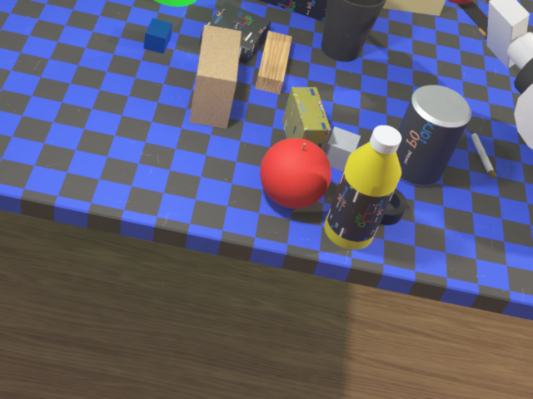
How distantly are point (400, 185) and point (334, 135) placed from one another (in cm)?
10.6

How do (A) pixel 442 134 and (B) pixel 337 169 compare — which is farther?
(B) pixel 337 169

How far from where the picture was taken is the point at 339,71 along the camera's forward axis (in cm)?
118.1

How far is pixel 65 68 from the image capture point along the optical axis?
3.536ft

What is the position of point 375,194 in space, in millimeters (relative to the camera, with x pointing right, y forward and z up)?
(116, 892, 6)

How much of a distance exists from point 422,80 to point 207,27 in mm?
336

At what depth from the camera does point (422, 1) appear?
130.2 centimetres

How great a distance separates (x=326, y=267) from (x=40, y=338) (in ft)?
2.762

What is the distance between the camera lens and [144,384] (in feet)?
5.173

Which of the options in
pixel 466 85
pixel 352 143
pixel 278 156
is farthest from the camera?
pixel 466 85

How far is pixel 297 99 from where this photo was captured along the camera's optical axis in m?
1.028

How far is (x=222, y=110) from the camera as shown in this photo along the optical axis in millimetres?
1035

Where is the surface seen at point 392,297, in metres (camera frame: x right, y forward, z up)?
(0.277, 1.829, -0.214)

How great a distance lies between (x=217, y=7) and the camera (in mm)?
1228

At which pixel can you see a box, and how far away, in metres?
[306,116], 1.009 metres

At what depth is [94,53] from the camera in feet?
3.636

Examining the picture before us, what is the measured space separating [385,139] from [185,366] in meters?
0.893

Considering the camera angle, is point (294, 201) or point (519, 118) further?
point (519, 118)

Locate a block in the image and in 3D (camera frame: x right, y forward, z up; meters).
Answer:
(273,62), at (0.010, 1.130, 0.185)
